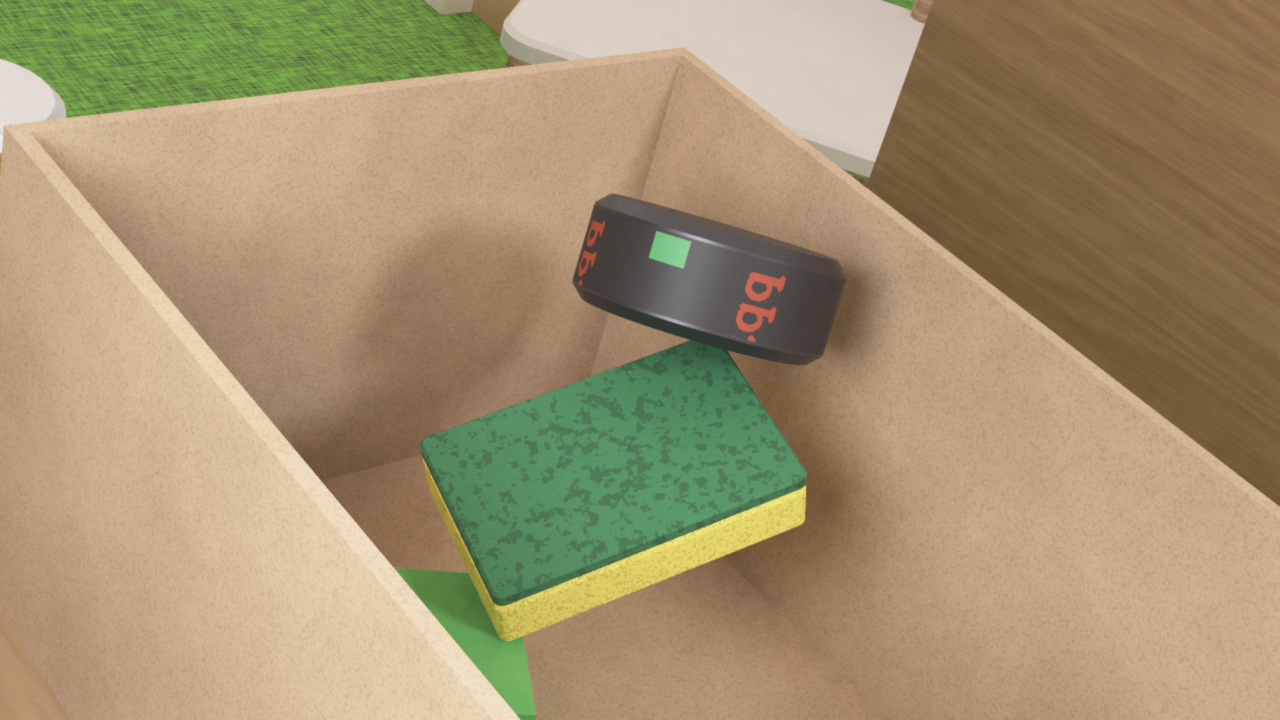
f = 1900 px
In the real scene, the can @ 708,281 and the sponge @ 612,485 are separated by 6.9 centimetres, point to point.
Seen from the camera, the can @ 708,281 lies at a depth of 57.3 centimetres.
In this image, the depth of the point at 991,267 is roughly 113.1 centimetres.
